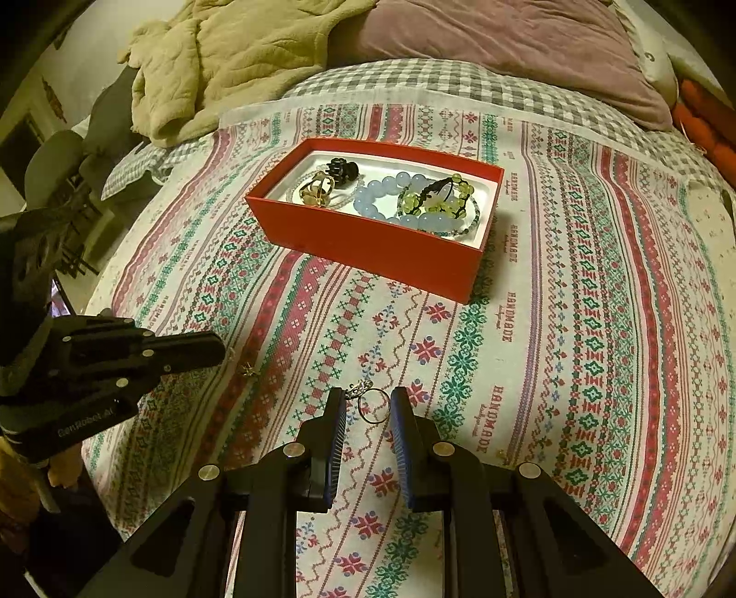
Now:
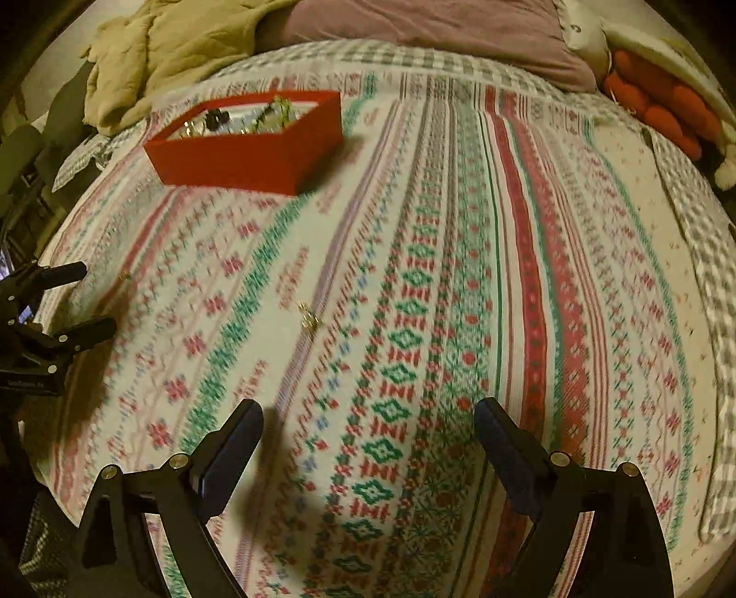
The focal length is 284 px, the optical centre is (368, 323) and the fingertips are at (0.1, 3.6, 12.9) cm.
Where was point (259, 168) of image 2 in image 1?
[429, 269]
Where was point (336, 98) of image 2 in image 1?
[496, 176]
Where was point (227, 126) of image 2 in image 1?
[362, 189]
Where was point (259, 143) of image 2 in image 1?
[442, 248]
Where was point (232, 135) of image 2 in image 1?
[398, 227]
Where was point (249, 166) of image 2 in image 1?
[416, 263]
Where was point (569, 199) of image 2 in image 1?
[680, 304]
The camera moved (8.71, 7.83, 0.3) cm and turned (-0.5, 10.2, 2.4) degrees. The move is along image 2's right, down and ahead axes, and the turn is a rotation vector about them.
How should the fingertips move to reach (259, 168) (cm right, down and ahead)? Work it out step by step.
In image 1: (429, 269)
Lens distortion: too large to triangulate
Estimated depth ≈ 17.5 cm
Right of the camera ≈ -8.1 cm
Down from the camera ≈ -11.4 cm
Offset = (right, down, depth) − fingertips = (-8.1, -11.4, 17.5) − (0.1, 3.6, 12.9) = (-8.2, -15.0, 4.6) cm
Between the fingers? no
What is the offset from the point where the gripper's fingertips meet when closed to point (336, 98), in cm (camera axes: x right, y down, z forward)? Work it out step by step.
In image 1: (496, 176)
Lens distortion: too large to triangulate
Estimated depth ≈ 18.1 cm
Right of the camera ≈ -2.7 cm
Down from the camera ≈ -18.8 cm
Offset = (right, down, depth) − fingertips = (-2.7, -18.8, 18.1) − (0.1, 3.6, 12.9) = (-2.8, -22.4, 5.2) cm
Between the fingers? no
